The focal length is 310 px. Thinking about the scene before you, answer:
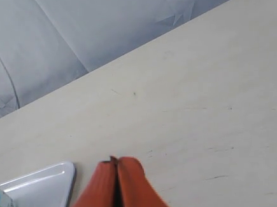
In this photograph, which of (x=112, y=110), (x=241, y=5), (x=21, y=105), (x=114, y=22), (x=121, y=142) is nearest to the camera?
(x=121, y=142)

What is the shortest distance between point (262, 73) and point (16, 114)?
0.550 m

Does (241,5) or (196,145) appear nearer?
(196,145)

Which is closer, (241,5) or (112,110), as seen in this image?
(112,110)

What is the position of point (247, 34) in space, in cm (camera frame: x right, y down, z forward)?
(17.5, -11.2, 52.3)

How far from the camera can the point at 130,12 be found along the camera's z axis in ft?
2.269

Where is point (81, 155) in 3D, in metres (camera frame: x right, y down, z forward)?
(-0.088, 0.080, 0.479)

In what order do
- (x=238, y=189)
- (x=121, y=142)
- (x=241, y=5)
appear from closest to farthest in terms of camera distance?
(x=238, y=189) → (x=121, y=142) → (x=241, y=5)

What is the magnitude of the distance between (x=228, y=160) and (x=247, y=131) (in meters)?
0.044

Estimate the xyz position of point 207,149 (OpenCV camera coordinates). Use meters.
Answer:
(0.080, 0.053, 0.371)

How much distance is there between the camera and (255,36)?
0.506 m

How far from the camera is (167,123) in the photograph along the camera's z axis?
1.449ft

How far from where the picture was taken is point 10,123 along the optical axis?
710 mm

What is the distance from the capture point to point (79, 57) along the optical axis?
74.0cm

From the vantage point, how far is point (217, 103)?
42.5 cm

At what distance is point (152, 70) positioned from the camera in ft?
1.902

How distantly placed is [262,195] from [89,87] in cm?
43.1

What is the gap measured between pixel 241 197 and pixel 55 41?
0.549 meters

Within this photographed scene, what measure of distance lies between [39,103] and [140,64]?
263mm

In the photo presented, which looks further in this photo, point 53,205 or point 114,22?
point 114,22

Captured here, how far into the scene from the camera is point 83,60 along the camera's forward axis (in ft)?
2.445

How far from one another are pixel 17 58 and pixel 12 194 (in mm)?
363

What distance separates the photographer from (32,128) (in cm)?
63.5
